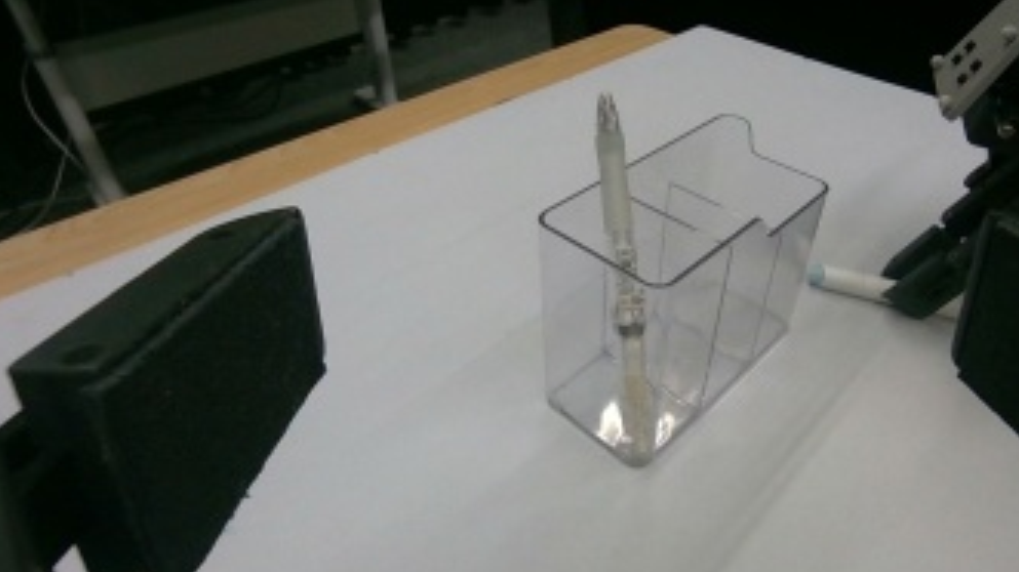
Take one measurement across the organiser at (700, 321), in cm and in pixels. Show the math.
Physical span ≈ 15.1 cm
Edge pixels: (546, 390), (775, 161)
Apparent span = √((775 − 546)² + (390 − 161)²) = 324 px
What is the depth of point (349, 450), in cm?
29.1
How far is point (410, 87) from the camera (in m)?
2.163
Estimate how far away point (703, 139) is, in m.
0.314
